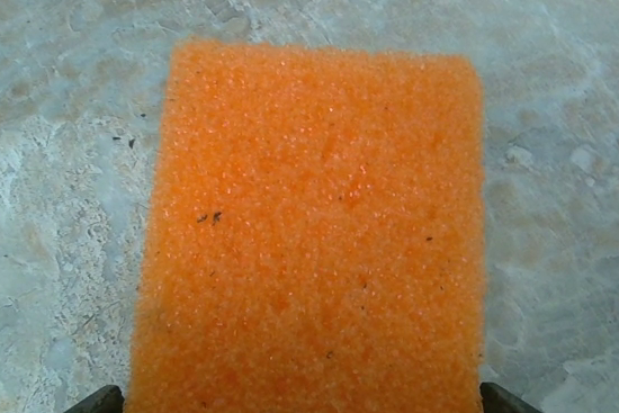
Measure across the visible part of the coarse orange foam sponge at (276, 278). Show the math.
Actual size ≈ 6.5 cm
Opposite edges: (142, 278), (484, 280)
Apparent size = sqrt((484 - 142)^2 + (280 - 278)^2) = 342 px
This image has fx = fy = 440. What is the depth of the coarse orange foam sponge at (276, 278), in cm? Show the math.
Distance = focal length * actual size / apparent size = 440 * 6.5 / 342 = 8.4 cm
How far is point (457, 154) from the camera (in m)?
0.088
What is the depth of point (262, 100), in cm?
9.2
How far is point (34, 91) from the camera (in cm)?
11.5
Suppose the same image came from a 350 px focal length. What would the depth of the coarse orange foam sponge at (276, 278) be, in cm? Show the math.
Distance = focal length * actual size / apparent size = 350 * 6.5 / 342 = 6.7 cm
